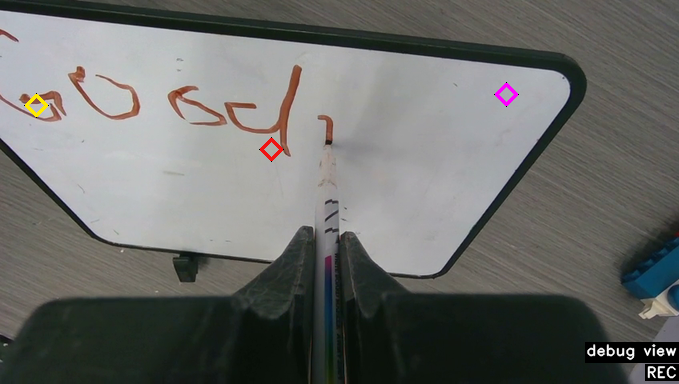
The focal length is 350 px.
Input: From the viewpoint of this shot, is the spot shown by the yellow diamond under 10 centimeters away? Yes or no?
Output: no
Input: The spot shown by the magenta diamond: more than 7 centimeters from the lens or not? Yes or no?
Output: yes
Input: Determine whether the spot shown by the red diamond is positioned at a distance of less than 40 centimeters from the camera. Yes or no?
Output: yes
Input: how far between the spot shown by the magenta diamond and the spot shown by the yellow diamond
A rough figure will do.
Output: ~22 centimeters
